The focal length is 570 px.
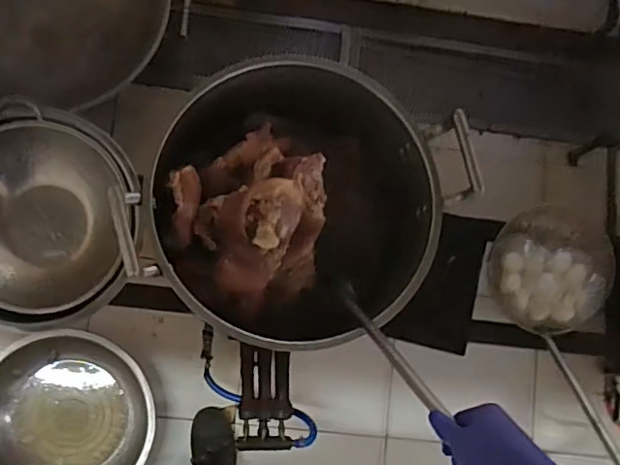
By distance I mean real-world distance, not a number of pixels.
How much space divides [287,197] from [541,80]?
1162 millimetres

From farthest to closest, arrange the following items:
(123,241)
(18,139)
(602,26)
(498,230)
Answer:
(602,26), (498,230), (18,139), (123,241)

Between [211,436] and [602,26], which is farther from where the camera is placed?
[602,26]

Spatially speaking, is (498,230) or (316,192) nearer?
(316,192)

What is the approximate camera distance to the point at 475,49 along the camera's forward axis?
1.69 metres

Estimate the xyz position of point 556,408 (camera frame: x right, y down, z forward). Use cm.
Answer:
(59.8, 43.8, 145.2)

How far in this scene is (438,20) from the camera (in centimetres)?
167.3

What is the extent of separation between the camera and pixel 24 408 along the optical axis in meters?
1.25

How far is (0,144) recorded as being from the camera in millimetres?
1020

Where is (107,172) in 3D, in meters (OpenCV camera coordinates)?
(-0.379, -0.109, 1.047)

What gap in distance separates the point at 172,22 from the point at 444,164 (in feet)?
2.71

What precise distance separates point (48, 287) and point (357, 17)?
1.12 metres

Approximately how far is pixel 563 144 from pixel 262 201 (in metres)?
1.05

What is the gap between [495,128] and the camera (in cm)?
157.1

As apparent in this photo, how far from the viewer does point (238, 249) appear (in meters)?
0.79

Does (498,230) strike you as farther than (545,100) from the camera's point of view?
No

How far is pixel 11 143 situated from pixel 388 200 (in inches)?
27.14

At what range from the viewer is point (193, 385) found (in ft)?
4.43

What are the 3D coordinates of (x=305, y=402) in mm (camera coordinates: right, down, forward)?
(-15, 426, 1400)

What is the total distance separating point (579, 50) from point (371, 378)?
0.99 m

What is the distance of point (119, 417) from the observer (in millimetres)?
1303

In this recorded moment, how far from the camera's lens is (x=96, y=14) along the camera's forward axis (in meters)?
1.55

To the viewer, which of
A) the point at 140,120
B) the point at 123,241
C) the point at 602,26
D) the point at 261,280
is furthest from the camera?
the point at 602,26
